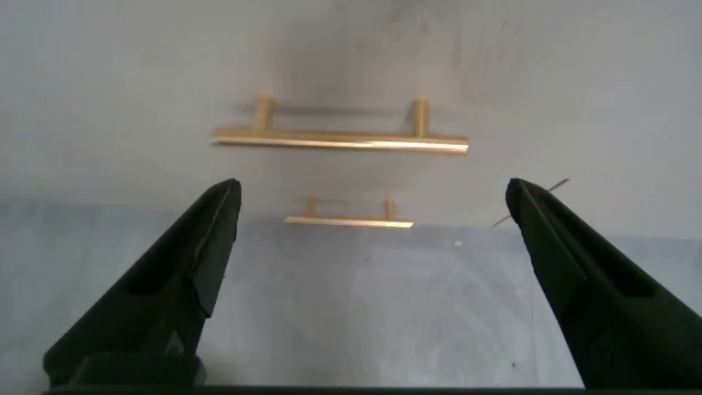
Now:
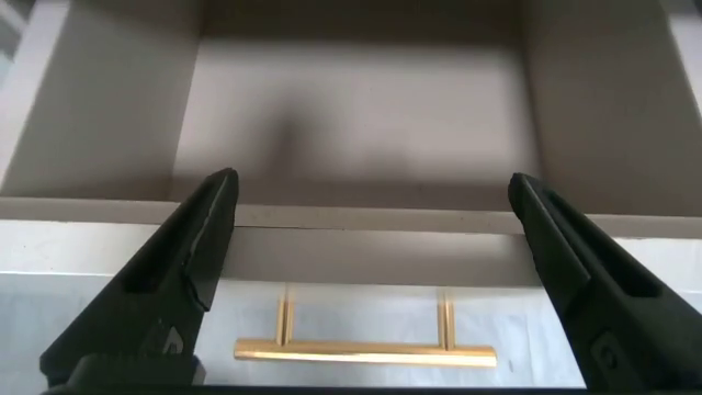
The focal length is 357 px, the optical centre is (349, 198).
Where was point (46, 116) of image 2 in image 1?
out of view
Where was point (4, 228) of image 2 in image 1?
out of view
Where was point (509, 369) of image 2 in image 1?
[512, 368]
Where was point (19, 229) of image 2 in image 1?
out of view
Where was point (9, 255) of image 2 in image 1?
out of view
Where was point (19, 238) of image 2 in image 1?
out of view
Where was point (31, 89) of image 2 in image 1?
out of view
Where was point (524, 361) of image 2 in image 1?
[524, 360]
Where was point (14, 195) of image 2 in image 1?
out of view
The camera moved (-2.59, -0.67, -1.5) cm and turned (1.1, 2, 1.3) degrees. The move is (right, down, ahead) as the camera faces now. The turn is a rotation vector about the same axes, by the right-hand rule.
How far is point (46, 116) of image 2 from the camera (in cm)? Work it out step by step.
Match in image 1: out of view, so can't triangulate
Depth by eye: about 18.8 cm
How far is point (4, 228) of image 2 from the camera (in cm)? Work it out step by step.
Match in image 1: out of view, so can't triangulate
Depth by eye: about 14.5 cm
